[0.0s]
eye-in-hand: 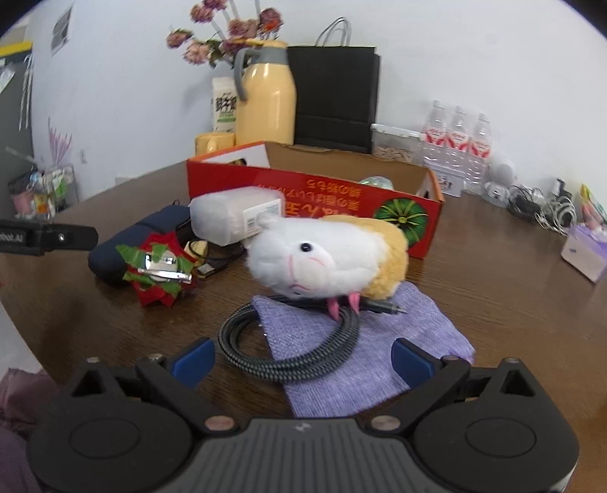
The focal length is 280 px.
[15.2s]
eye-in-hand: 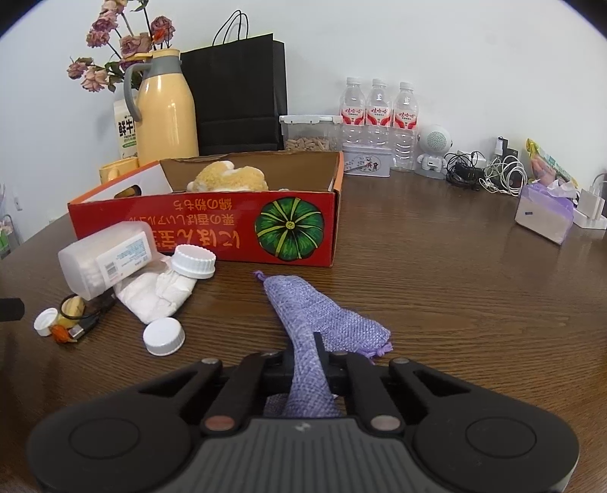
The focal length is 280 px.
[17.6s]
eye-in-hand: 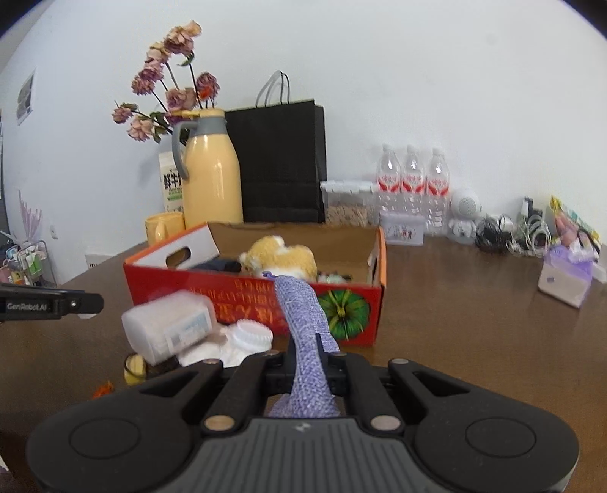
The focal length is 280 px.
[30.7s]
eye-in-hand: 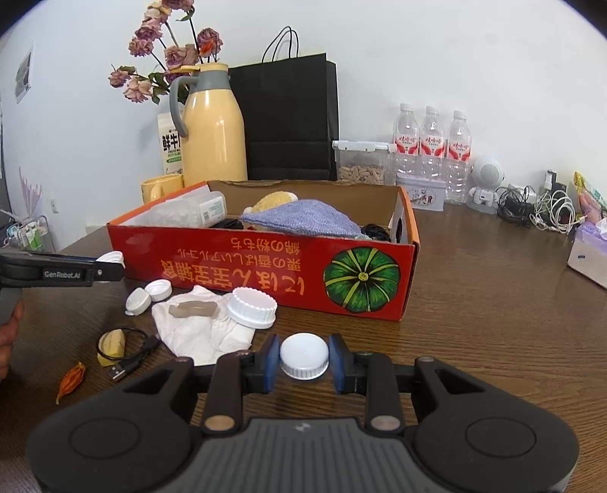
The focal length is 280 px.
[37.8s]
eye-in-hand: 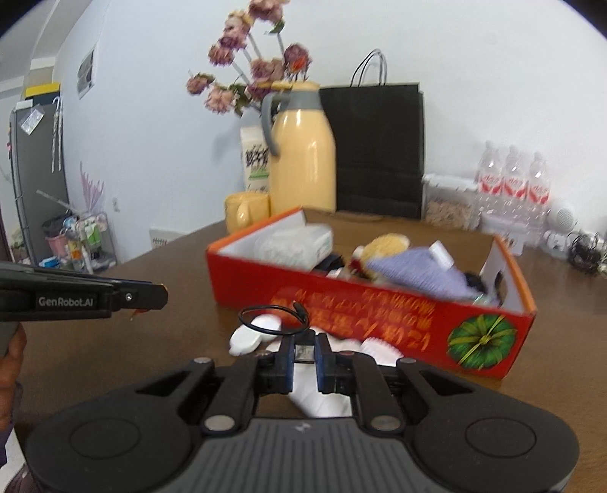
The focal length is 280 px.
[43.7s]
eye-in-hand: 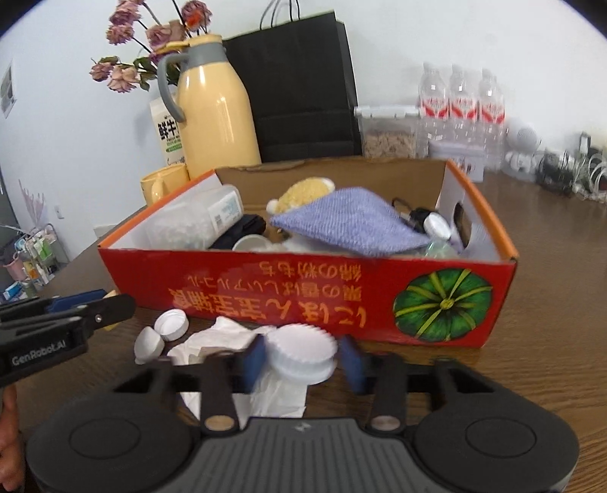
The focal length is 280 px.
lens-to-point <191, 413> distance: 15.0 cm
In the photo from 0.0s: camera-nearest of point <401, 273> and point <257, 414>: point <257, 414>
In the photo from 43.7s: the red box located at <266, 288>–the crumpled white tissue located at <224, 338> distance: 5.0 cm
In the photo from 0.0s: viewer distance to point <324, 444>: 4.9 cm
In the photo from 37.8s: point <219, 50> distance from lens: 51.1 cm
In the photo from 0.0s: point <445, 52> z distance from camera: 49.6 cm
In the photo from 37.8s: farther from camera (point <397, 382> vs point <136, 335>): point <136, 335>
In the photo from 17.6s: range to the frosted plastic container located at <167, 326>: 23.0 cm
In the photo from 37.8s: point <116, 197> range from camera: 134.1 cm
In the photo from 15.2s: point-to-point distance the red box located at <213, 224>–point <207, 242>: 2.2 cm
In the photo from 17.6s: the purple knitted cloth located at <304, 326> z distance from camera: 11.8 cm
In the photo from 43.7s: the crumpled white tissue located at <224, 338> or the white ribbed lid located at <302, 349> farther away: the crumpled white tissue
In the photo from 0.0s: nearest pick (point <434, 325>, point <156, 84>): point <434, 325>
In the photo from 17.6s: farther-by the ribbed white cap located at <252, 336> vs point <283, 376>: 16.8 cm
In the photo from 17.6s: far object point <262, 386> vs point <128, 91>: point <128, 91>
